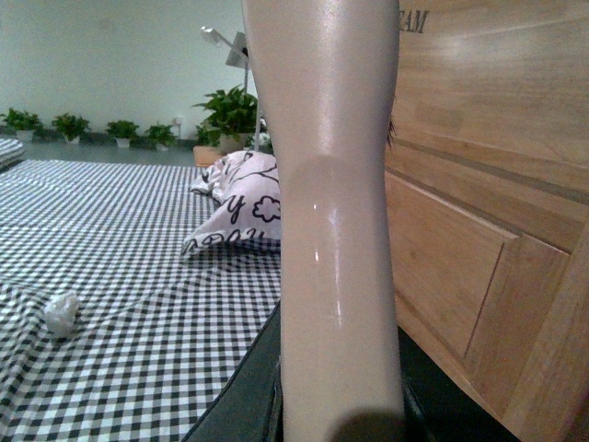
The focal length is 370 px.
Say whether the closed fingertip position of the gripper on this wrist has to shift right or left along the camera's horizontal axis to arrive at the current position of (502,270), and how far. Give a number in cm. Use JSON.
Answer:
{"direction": "right", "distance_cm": 25.6}

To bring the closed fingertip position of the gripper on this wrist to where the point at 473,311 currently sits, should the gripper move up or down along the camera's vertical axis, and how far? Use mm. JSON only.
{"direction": "down", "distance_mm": 98}

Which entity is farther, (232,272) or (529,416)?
(232,272)

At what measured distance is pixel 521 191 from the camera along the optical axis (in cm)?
44.2

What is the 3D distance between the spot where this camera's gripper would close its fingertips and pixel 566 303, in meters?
0.381

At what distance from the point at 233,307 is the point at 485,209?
0.448 m

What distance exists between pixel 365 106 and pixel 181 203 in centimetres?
111.9

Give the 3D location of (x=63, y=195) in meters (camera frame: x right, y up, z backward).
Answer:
(-0.699, 0.090, -1.096)

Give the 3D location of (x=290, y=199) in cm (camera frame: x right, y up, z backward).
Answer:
(-0.1, 0.5, -7.7)

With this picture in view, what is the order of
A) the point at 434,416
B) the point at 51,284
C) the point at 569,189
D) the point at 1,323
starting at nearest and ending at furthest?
1. the point at 434,416
2. the point at 569,189
3. the point at 1,323
4. the point at 51,284

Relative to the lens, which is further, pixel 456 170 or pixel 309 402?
pixel 456 170

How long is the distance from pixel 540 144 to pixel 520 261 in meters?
0.139

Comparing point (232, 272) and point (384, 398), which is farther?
point (232, 272)

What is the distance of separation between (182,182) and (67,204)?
394 mm

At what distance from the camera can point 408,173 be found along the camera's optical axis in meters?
0.672

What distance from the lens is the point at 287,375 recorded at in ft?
0.225

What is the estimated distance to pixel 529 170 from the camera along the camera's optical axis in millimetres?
432

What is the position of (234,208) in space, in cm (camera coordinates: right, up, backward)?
(-13.7, 3.8, -83.0)

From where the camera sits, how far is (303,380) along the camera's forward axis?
0.066 meters

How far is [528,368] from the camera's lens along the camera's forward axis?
16.02 inches

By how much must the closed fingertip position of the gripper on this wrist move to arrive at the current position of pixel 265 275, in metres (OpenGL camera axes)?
(-0.072, -0.087, -0.699)

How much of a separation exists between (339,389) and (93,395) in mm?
514

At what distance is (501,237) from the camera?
1.541 ft

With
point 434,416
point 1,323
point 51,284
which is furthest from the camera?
point 51,284

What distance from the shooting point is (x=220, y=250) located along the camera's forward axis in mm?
889

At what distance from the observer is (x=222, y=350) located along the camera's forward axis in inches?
22.20
